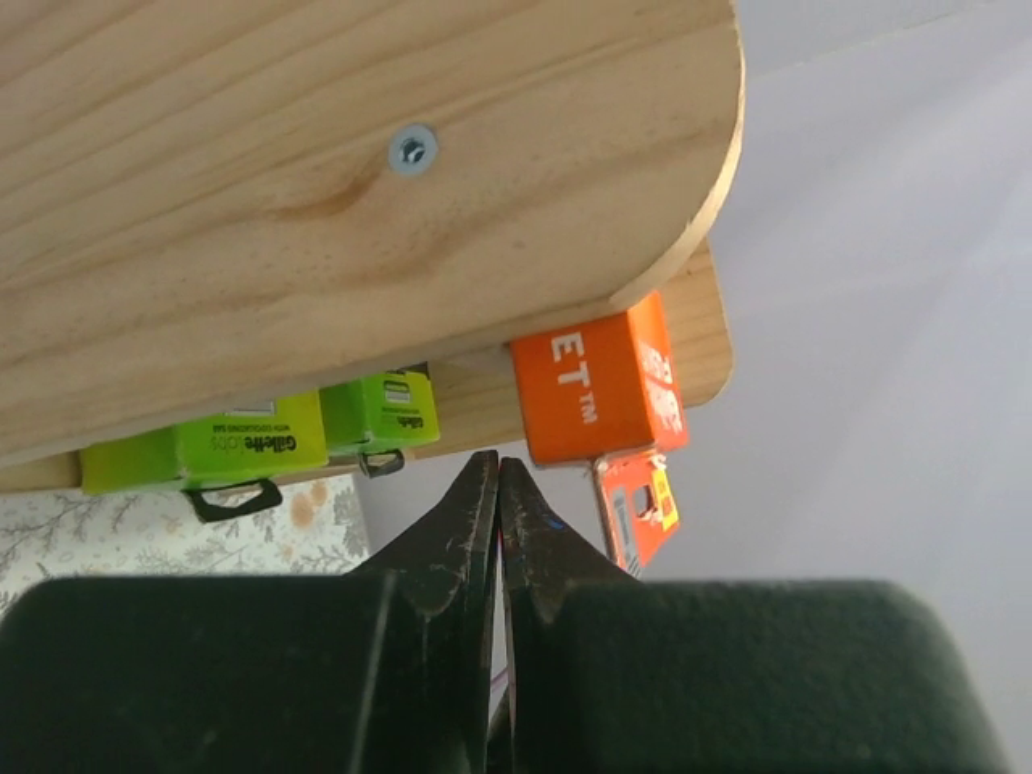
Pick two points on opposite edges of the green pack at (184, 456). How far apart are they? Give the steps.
Actual size ≈ 10.7 cm
Endpoints: (82, 477), (322, 428)
Size in pixels = √((322 - 82)² + (477 - 428)²) = 245 px
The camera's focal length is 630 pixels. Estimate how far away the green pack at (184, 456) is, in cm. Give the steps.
Depth = focal length · actual size / size in pixels = 630 · 10.7 / 245 = 27.5 cm
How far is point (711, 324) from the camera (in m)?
0.466
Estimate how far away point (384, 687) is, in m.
0.034
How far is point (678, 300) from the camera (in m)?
0.475
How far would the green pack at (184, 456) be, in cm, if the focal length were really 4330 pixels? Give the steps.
Depth = focal length · actual size / size in pixels = 4330 · 10.7 / 245 = 189.1 cm
